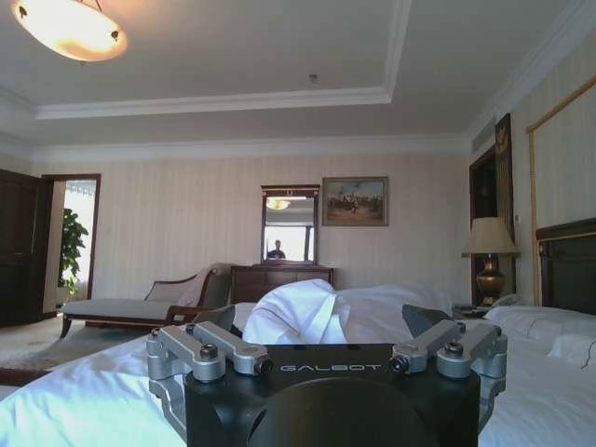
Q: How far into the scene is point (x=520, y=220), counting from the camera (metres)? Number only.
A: 2.95
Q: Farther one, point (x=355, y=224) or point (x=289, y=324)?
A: point (x=355, y=224)
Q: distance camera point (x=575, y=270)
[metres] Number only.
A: 2.13
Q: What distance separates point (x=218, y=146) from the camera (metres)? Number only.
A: 4.83
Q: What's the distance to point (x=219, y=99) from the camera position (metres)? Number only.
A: 3.79
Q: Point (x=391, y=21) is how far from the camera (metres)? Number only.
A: 2.57
